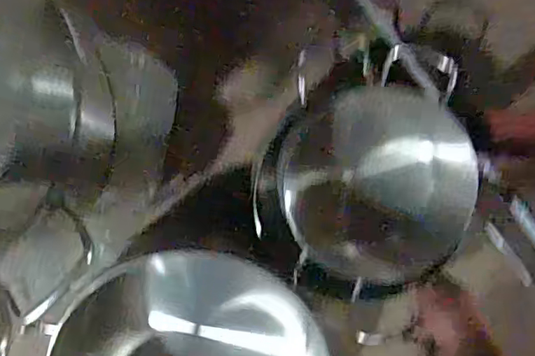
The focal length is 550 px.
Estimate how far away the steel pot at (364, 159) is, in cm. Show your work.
Edge pixels: (293, 280), (465, 127)
True size: about 27.2 cm
Apparent size = sqrt((465 - 293)^2 + (280 - 127)^2) = 230 px
Distance = focal length * true size / apparent size = 550 * 27.2 / 230 = 65.0 cm
